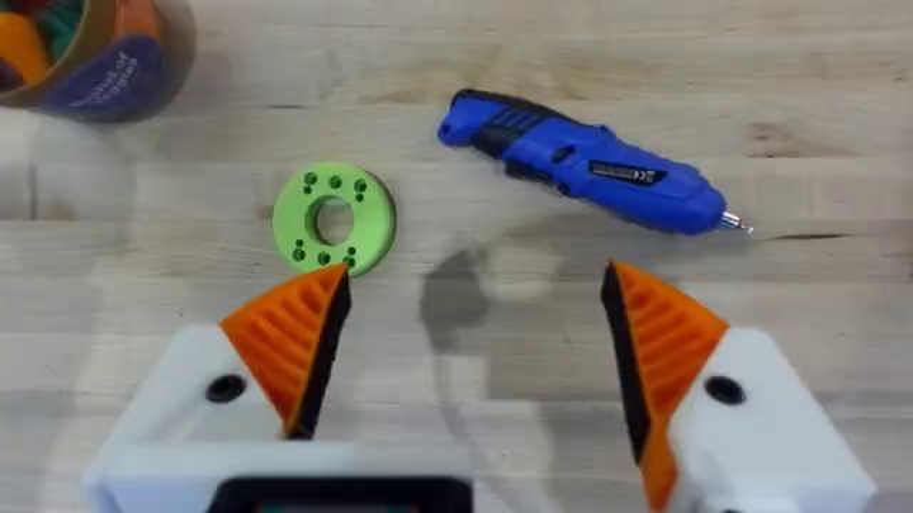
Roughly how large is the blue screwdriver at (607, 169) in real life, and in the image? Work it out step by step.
Physical size ≈ 22.5 cm
Edges: (450, 110), (741, 219)
Apparent size = √((741 − 450)² + (219 − 110)²) = 311 px
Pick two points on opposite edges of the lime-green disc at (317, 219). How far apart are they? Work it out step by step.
Physical size ≈ 9.1 cm
Edges: (273, 219), (394, 219)
Apparent size = 394 − 273 = 121 px
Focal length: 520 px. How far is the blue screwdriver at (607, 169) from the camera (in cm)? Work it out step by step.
Depth = focal length × physical size ÷ apparent size = 520 × 22.5 ÷ 311 = 37.6 cm
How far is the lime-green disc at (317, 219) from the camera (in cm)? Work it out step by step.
Depth = focal length × physical size ÷ apparent size = 520 × 9.1 ÷ 121 = 39.1 cm
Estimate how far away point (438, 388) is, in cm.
39.6
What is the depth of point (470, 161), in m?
0.400
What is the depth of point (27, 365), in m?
0.424
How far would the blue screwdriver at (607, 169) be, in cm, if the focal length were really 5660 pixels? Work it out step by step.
Depth = focal length × physical size ÷ apparent size = 5660 × 22.5 ÷ 311 = 409.5 cm
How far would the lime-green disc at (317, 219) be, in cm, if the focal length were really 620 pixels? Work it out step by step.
Depth = focal length × physical size ÷ apparent size = 620 × 9.1 ÷ 121 = 46.6 cm
